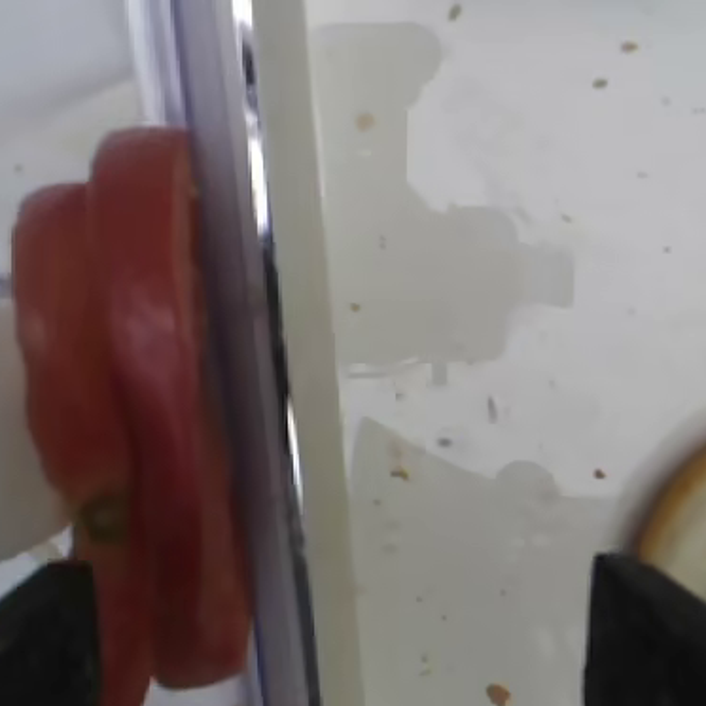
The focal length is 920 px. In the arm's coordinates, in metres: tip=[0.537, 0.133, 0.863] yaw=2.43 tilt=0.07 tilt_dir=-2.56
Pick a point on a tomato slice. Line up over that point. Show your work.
Tomato slice: pixel (76, 411)
Spot straight below the gripper: (331, 428)
Offset right in the image: about -0.038 m
Offset up in the image: about 0.023 m
Image right, in the arm's axes = (cos(yaw), sin(yaw)) = (cos(2.43), sin(2.43)) = (-0.757, 0.653)
Image up, in the arm's axes = (-sin(yaw), cos(yaw)) = (-0.653, -0.757)
Move = offset right * image right + offset up * image up = -0.038 * (-0.757, 0.653) + 0.023 * (-0.653, -0.757) = (0.014, -0.042) m
Goal = tip + move = (0.537, 0.133) + (0.014, -0.042) = (0.551, 0.091) m
Distance to move = sqrt(0.014^2 + (-0.042)^2) = 0.044 m
Already lined up (within 0.02 m)? 0.044 >= 0.02, so no
